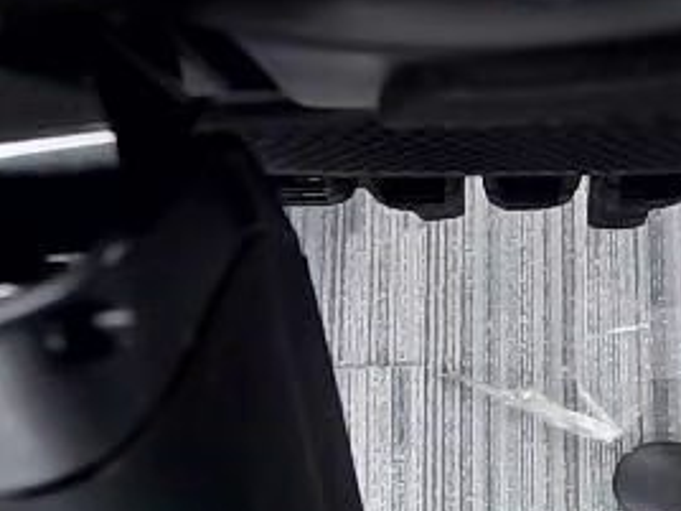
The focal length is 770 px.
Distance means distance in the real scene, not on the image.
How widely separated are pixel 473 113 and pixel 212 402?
3.0 cm

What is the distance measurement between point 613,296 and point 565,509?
173 mm

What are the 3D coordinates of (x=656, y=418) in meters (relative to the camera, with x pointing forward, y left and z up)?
(0.562, -0.244, -0.125)

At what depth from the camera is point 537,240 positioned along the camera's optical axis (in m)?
0.62

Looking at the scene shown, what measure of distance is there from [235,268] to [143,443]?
0.047 ft

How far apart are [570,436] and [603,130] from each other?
0.56 m

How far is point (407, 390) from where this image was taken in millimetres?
632

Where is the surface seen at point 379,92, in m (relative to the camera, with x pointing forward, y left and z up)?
(0.057, -0.003, 0.012)

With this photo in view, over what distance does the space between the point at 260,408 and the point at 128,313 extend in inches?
0.46

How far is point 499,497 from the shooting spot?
58.7 centimetres

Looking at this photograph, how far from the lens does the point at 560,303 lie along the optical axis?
1.987 feet

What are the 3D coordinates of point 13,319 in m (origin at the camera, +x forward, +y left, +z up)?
(0.039, 0.016, -0.003)

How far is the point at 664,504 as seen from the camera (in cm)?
49.8

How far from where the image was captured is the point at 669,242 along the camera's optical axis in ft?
1.92

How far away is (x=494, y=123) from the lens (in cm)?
6.3

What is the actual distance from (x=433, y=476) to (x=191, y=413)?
596mm

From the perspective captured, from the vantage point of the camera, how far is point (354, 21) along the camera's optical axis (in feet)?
0.17

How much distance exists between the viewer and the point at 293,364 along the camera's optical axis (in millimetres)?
56
